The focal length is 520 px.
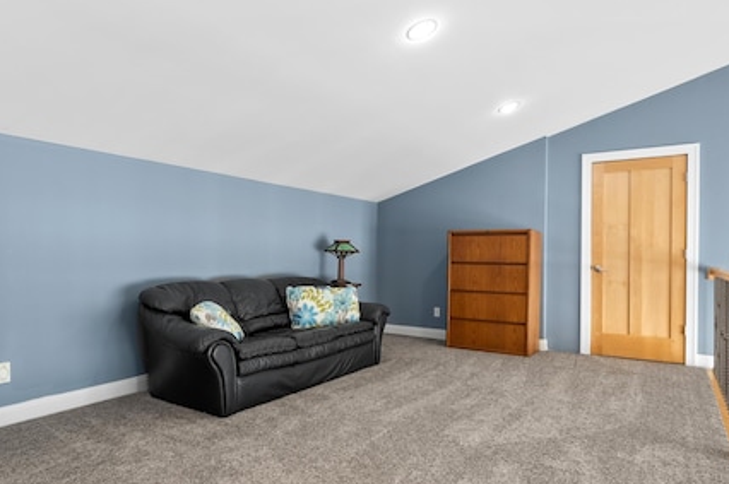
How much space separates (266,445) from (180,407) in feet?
3.01

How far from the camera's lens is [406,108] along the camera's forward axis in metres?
4.23

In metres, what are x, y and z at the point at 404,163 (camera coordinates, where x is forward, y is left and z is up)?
(5.54, -0.41, 0.83)

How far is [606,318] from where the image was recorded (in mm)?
5364

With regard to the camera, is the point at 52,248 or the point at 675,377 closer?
the point at 52,248

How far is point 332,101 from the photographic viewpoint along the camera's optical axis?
381cm

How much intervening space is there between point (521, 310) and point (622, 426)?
82.0 inches

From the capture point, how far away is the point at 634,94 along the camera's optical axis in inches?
201

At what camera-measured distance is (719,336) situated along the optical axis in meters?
4.32

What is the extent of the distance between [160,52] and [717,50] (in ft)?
14.6

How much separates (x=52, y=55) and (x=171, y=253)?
5.90 feet

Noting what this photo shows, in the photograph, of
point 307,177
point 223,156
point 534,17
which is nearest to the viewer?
point 534,17

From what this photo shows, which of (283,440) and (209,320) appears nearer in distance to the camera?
(283,440)

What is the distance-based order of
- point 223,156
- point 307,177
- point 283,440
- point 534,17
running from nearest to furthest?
point 283,440, point 534,17, point 223,156, point 307,177

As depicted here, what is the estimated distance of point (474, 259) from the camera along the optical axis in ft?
18.0

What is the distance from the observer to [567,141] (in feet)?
18.4

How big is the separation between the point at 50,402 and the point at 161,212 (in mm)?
1529

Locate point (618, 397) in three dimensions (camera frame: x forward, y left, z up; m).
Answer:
(3.82, -1.81, -1.12)

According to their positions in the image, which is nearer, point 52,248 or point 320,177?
point 52,248

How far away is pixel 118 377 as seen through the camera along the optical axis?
3.50 m

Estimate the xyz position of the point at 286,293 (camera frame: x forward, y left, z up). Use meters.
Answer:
(4.53, 0.70, -0.46)

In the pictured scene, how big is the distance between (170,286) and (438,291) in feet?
11.4

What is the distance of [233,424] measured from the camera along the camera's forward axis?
297cm
